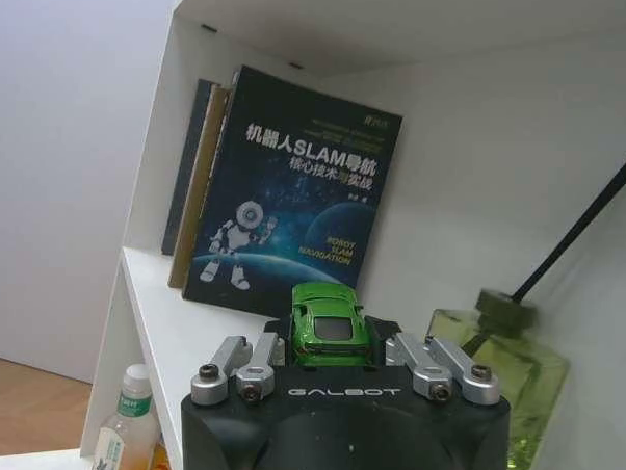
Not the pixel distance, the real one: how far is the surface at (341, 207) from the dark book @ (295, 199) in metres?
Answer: My estimate is 0.048 metres.
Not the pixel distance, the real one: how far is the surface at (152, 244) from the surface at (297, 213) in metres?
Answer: My estimate is 0.258 metres.
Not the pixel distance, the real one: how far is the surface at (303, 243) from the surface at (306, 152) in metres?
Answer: My estimate is 0.094 metres.
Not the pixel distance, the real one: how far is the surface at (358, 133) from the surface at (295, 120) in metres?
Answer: My estimate is 0.064 metres.
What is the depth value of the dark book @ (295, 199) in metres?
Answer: It's about 0.420 metres away.
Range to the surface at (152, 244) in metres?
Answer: It's about 0.570 metres away.
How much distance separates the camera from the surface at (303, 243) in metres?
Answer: It's 0.428 metres away.
